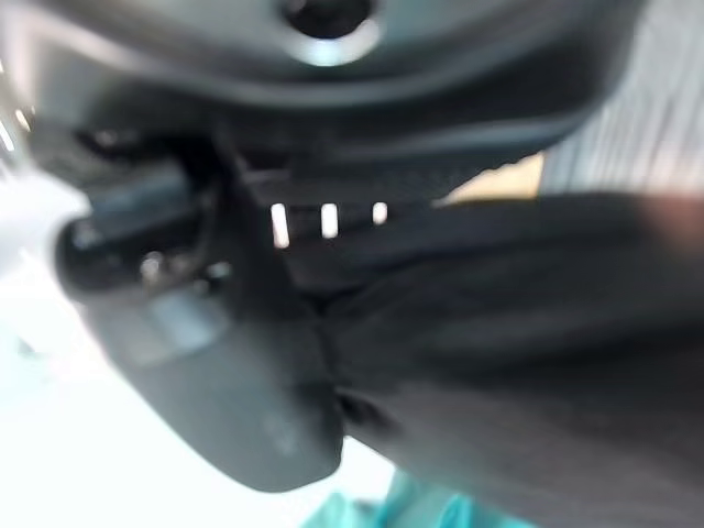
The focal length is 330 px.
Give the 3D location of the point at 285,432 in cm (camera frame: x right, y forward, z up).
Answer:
(-1.7, 8.7, -4.1)

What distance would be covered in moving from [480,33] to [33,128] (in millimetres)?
67

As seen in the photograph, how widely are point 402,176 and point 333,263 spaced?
50 millimetres

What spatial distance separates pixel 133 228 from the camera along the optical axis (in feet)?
0.18

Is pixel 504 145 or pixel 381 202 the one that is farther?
pixel 381 202

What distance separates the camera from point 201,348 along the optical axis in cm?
6.5

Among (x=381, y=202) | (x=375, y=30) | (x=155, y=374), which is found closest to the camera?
(x=375, y=30)

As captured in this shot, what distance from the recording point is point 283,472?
3.58 inches

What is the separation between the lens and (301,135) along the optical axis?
0.181 ft

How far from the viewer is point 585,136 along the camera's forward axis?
2.089 ft

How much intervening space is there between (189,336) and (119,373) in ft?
0.05

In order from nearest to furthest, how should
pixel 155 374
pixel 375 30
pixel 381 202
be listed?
pixel 375 30
pixel 155 374
pixel 381 202

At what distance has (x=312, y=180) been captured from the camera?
71mm

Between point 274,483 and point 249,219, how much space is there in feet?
0.25

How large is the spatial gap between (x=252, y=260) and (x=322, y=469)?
0.221 feet

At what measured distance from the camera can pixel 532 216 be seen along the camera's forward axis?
139 mm

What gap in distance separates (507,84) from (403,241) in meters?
0.07

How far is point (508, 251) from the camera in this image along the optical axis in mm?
139

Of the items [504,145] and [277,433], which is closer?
[504,145]

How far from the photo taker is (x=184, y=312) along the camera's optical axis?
61mm

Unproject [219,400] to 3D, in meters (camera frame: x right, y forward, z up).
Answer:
(-0.029, 0.075, -0.028)

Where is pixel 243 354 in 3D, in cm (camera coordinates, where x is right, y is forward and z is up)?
(-2.3, 7.2, -1.7)
